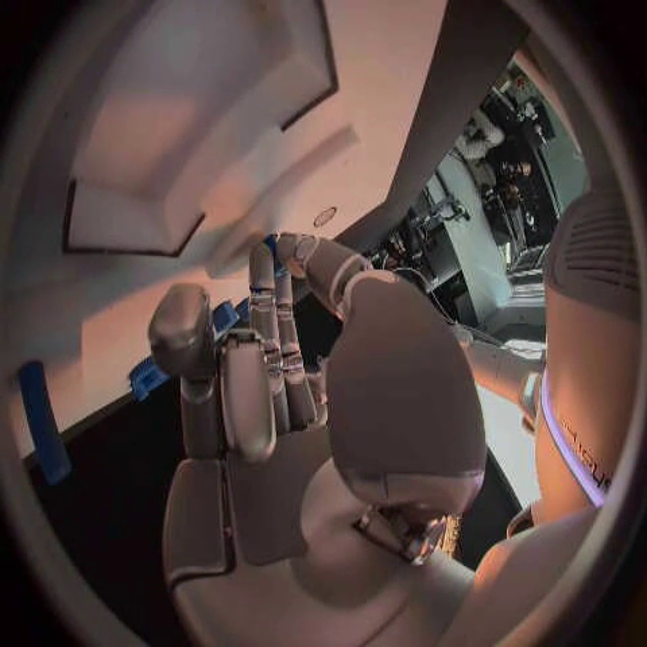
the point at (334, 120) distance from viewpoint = 0.063 m.
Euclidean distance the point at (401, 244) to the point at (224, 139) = 0.657 m.
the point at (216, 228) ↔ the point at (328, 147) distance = 0.067 m.
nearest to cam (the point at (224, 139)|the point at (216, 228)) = The point at (224, 139).
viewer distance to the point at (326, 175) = 0.094 m.
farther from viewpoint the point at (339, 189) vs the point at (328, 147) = The point at (339, 189).
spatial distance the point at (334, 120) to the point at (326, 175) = 0.031 m.
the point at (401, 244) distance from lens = 0.582 m.
